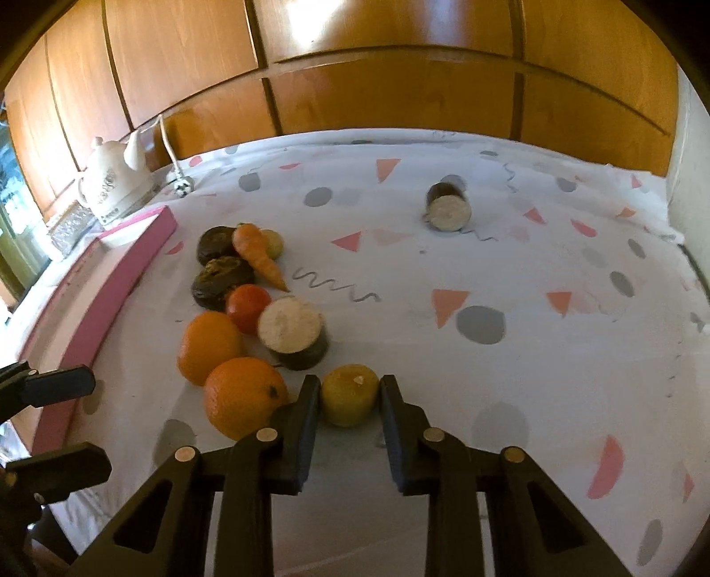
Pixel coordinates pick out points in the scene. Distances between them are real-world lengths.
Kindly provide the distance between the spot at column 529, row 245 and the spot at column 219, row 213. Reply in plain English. It comes to 31.1 centimetres.
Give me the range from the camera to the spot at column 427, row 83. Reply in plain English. Roughly 27.7 centimetres.
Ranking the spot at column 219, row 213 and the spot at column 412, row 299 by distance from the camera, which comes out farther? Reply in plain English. The spot at column 219, row 213.
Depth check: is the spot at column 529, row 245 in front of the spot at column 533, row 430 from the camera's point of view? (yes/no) No
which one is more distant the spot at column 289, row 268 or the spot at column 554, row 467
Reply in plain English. The spot at column 289, row 268 is farther.
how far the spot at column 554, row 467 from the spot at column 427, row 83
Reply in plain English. I'd say 44.1 centimetres.
